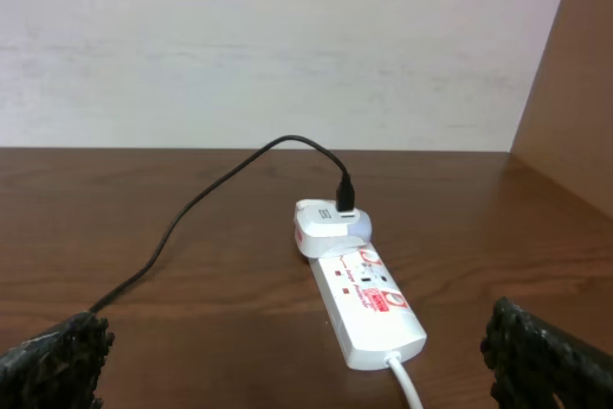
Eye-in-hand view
the white adapter at pixel (380, 333) measured width: 7 centimeters.
the white adapter at pixel (380, 333) z distance from camera: 29 centimeters.
